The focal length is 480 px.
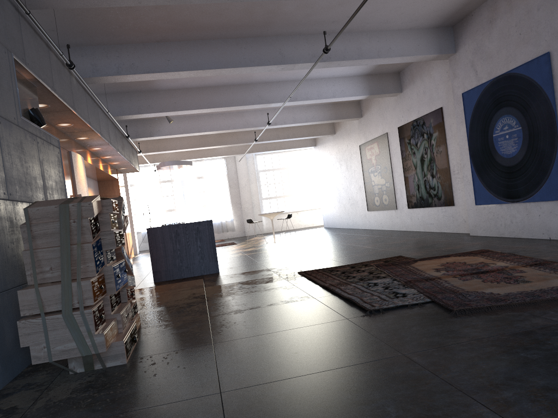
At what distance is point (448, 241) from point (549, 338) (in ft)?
19.8

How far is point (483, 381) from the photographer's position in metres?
2.36

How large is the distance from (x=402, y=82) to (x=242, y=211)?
1214 cm

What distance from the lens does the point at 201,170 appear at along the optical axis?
2220cm

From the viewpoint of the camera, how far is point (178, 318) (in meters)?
4.97

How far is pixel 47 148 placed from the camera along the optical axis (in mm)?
5168

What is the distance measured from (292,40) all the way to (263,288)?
15.1 ft

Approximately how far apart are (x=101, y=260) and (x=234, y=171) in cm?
1886

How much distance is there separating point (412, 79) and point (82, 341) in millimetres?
9980

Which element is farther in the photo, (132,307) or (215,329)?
(132,307)

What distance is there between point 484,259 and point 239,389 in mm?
4195

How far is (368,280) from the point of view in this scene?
5.60 meters

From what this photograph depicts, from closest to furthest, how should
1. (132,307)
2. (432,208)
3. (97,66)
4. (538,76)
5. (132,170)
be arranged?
(132,307) < (538,76) < (97,66) < (432,208) < (132,170)

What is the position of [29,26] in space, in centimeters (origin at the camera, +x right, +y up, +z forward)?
(-287, 206, 514)

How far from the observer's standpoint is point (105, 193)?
44.1ft

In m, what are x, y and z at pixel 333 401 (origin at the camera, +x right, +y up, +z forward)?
(0.17, -0.89, 2.36)

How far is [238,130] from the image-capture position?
1417 cm

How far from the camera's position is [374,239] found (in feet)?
37.1

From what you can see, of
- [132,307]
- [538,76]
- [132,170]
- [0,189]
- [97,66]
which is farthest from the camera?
[132,170]

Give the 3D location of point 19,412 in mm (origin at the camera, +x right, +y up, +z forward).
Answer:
(-1613, -1115, 2780)

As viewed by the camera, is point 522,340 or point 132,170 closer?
point 522,340

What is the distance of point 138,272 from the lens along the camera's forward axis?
10.7m
